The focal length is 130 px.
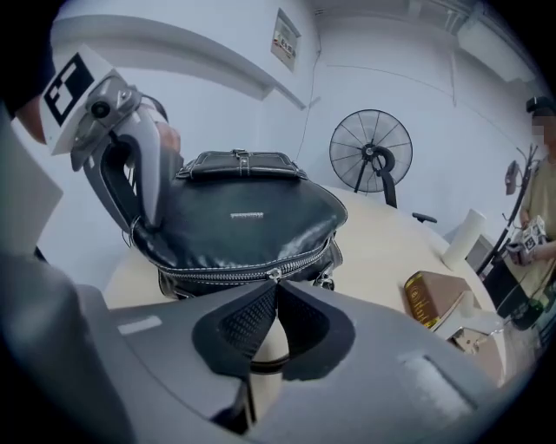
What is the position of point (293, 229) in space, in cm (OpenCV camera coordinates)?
(1.6, 1.3, 14.3)

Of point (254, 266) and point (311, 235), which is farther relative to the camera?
point (311, 235)

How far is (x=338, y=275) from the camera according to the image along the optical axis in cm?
18.6

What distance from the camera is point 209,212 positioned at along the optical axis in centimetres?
13.7

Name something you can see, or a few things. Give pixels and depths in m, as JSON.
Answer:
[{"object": "zipper", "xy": [222, 277], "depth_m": 0.100}]

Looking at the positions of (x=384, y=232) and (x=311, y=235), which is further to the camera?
(x=384, y=232)

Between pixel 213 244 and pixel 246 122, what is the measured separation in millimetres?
1106

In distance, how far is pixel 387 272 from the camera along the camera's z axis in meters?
0.193

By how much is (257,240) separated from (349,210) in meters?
0.401

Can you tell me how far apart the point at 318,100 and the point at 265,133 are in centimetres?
83.6

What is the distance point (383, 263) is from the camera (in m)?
0.215

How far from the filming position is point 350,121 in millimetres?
876

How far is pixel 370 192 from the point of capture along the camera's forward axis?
4.143ft

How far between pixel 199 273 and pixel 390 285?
275mm

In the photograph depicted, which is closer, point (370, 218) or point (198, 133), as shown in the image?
point (370, 218)

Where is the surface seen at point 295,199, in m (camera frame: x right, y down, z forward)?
(0.024, -0.025, 0.181)

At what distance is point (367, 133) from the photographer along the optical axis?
0.898m

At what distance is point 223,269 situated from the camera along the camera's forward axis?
9.9cm
